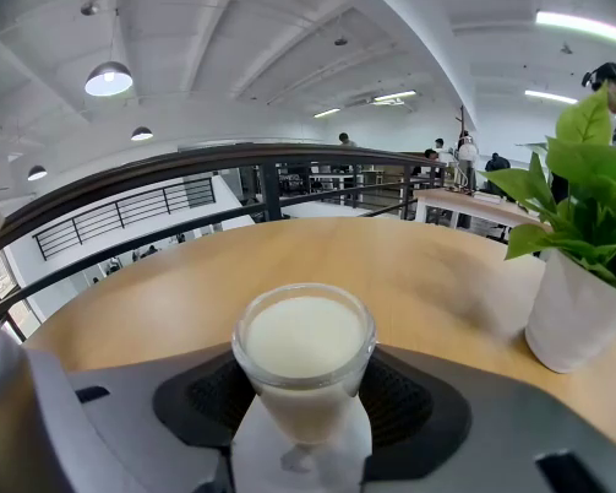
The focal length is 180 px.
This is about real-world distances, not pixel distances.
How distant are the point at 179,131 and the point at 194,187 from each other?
5.584ft

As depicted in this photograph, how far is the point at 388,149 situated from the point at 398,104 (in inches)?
54.45

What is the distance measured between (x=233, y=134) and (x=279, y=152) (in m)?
5.961

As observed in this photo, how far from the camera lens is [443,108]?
11.964 feet

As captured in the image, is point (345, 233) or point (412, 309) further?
point (345, 233)

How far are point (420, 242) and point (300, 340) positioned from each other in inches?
14.02

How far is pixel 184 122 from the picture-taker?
166.95 inches

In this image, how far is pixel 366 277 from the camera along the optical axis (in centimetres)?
23.9

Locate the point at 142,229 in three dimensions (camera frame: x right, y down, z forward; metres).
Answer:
(-4.682, -0.525, 4.240)

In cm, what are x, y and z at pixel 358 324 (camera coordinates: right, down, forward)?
(2.1, 3.3, 7.2)

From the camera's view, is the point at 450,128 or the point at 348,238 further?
the point at 450,128

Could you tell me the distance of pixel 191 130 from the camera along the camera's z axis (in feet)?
14.652

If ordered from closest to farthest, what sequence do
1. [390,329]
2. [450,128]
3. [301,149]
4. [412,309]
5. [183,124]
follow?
[390,329] < [412,309] < [301,149] < [450,128] < [183,124]

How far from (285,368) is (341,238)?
33.0cm

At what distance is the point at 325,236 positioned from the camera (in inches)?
15.41

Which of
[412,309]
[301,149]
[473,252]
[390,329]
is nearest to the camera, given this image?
[390,329]

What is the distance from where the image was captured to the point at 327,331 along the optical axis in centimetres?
6.9

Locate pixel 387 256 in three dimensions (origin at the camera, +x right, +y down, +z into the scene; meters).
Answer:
(0.131, 0.016, 0.290)

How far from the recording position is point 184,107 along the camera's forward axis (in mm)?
4058

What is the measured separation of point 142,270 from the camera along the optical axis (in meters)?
0.301

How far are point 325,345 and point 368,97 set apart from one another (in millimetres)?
6285

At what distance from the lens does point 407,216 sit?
1.554 metres

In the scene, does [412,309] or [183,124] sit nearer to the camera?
[412,309]
